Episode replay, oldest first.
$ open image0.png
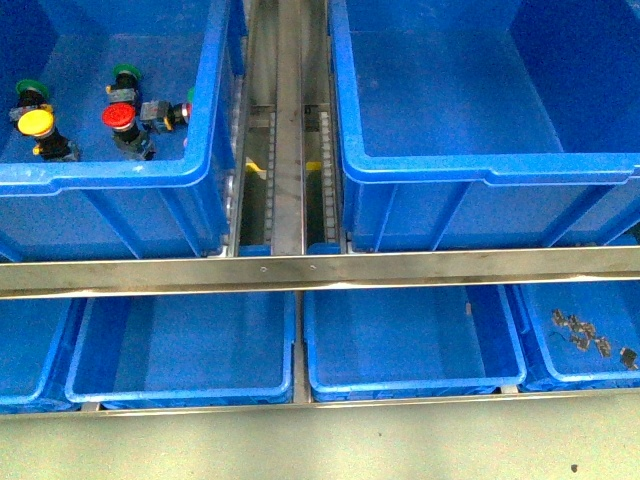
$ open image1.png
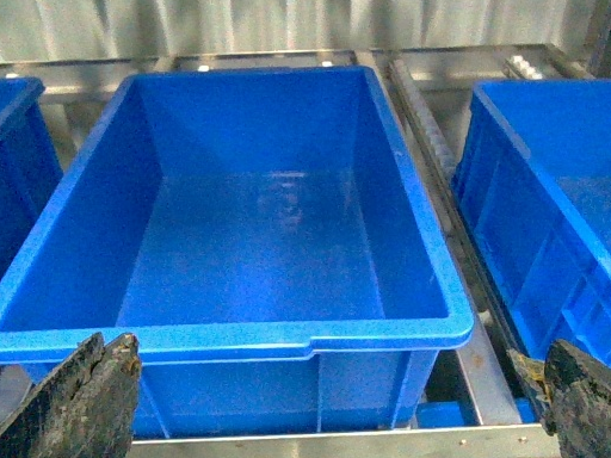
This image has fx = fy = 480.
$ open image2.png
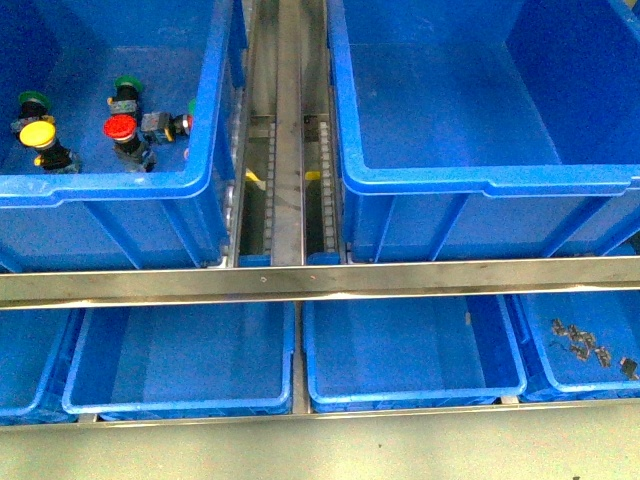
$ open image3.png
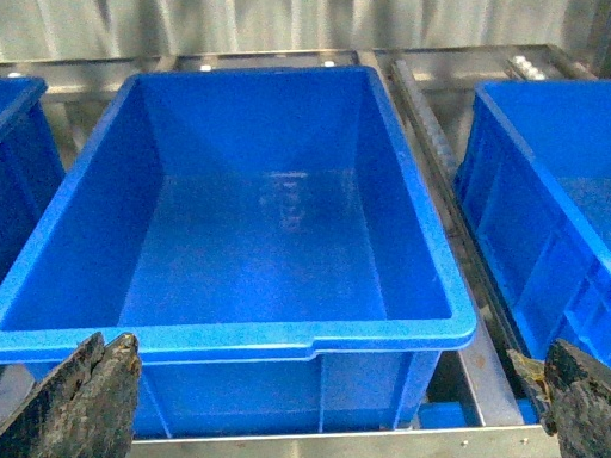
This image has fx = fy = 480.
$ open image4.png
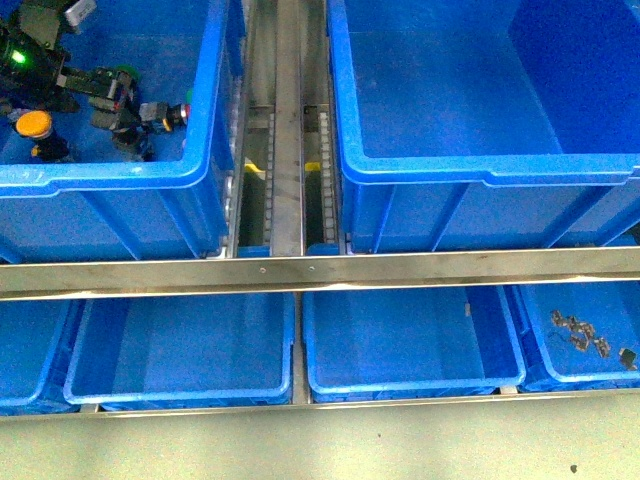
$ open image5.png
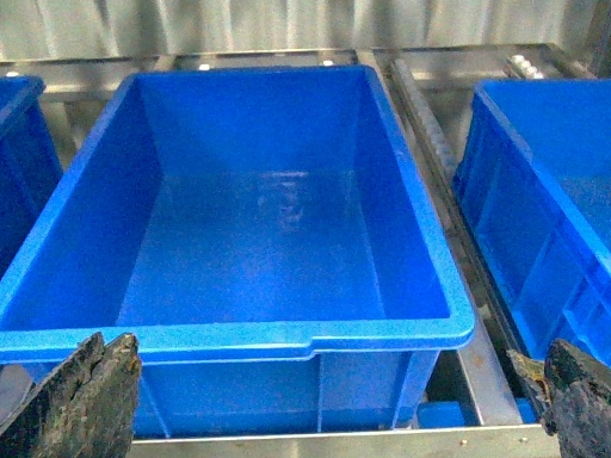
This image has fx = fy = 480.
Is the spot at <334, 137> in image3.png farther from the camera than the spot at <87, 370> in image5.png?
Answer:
Yes
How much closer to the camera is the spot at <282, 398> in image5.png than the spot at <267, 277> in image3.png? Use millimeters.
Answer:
206 mm
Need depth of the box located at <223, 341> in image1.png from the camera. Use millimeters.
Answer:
311 mm
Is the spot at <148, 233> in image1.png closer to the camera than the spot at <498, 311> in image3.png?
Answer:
No
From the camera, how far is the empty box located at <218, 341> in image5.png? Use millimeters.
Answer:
309 mm
